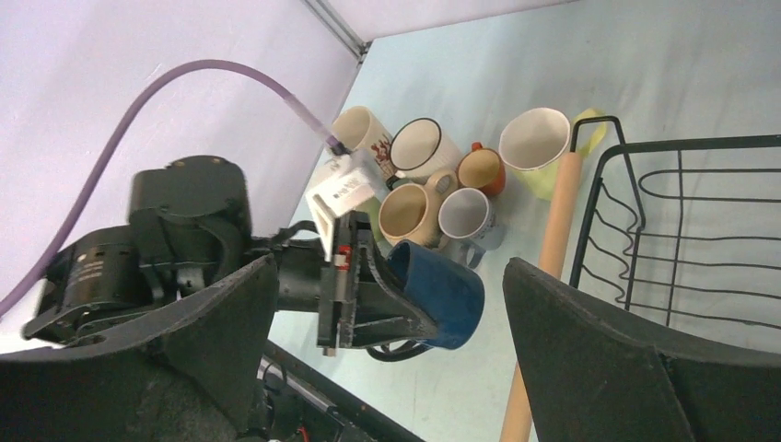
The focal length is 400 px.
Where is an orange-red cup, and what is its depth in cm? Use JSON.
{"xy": [481, 175], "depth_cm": 56.2}
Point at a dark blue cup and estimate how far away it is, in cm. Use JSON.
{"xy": [443, 285], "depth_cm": 35.2}
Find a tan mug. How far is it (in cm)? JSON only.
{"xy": [413, 202], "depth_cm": 57.3}
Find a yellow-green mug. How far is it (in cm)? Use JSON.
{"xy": [535, 135], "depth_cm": 49.0}
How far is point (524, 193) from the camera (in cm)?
55.9
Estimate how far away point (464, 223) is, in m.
0.514
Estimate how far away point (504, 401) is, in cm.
46.8
